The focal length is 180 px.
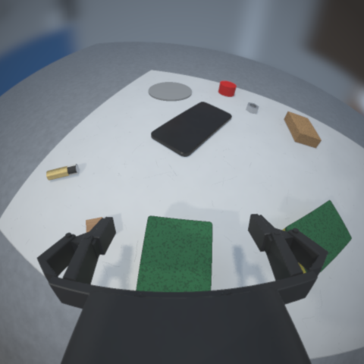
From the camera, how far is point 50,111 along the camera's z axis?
61.28 inches

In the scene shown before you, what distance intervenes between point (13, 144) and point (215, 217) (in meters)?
2.09

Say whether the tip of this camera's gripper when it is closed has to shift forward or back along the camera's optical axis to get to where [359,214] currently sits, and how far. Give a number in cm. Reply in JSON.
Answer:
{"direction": "forward", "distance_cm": 8.5}

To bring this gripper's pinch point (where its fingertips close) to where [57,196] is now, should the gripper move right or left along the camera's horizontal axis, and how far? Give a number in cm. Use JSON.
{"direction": "left", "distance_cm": 16.7}

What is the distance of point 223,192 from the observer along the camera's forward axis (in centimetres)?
22.3

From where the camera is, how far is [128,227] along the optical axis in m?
0.19

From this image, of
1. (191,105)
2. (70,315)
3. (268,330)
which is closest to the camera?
(268,330)

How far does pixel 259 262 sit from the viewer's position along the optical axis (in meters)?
0.17

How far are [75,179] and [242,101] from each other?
386 mm

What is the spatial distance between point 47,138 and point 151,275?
173.5cm

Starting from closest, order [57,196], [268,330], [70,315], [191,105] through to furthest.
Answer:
[268,330], [57,196], [191,105], [70,315]

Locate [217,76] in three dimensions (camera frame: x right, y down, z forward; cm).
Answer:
(51.1, -152.1, 225.2)

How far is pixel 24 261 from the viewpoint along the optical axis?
68.3cm

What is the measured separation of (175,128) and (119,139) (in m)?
0.09

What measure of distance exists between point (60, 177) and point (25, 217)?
0.08 meters

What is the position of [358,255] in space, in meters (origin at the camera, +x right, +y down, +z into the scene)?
(0.282, 0.117, 0.168)

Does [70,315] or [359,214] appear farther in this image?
[70,315]

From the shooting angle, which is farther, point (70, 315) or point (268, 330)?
point (70, 315)

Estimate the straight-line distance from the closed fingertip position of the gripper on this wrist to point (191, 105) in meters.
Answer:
0.29

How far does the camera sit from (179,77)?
1.428 ft

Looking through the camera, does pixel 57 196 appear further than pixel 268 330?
Yes

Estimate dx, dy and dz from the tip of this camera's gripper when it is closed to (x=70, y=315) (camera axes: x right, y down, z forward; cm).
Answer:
(-54.7, 61.8, 45.2)

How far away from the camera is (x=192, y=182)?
22.9 cm

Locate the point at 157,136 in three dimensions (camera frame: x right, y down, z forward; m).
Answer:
(-0.037, -0.068, 0.264)

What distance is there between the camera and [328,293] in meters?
0.14

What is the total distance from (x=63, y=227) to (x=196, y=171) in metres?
0.18

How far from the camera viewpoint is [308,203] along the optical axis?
221mm
